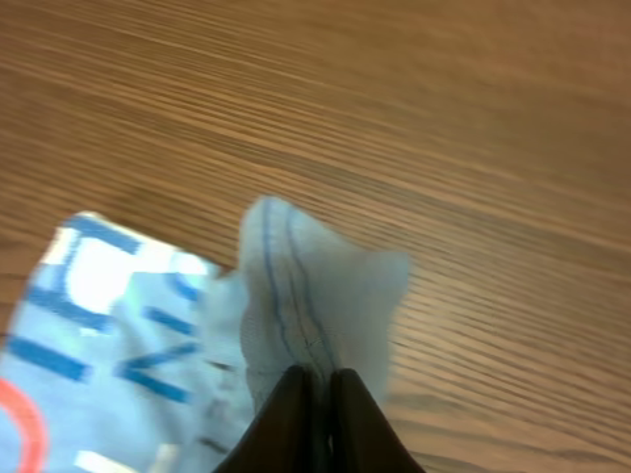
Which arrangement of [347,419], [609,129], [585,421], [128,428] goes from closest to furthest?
[347,419] < [128,428] < [585,421] < [609,129]

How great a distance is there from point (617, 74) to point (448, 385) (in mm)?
192

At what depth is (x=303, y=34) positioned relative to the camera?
9.51 inches

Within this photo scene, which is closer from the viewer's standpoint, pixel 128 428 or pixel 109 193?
pixel 128 428

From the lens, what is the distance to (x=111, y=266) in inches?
7.29

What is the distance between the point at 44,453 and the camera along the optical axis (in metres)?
0.16

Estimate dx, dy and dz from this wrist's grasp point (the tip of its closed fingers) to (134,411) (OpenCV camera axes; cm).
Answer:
(-7.0, 3.3, 6.9)

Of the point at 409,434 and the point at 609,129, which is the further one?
the point at 609,129

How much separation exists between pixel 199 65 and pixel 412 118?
122 millimetres

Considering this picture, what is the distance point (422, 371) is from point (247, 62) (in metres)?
0.19

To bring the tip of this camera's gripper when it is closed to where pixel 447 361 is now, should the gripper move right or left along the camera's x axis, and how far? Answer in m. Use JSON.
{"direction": "right", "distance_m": 0.061}

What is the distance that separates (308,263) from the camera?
7.73 inches

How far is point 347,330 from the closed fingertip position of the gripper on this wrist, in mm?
98

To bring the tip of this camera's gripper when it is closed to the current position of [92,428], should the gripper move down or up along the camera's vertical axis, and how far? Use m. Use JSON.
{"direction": "down", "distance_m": 0.039}

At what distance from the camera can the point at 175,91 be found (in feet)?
0.78

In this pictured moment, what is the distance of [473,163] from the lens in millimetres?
221

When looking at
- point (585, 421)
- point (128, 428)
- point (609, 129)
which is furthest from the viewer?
point (609, 129)

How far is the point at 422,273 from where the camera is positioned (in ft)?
0.69

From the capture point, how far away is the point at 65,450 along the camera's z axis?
0.527 ft

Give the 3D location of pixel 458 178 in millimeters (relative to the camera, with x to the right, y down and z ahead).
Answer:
(74, -30, 220)

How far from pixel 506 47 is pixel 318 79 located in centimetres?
10.7

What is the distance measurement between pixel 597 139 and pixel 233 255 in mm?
199

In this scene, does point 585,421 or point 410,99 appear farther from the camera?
point 410,99

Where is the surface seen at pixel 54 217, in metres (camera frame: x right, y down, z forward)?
(-0.136, -0.010, 0.222)

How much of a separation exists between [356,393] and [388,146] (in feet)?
0.55

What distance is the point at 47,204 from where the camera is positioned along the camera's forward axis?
224 mm

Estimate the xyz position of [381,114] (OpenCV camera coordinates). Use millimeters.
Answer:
(36, -65, 229)
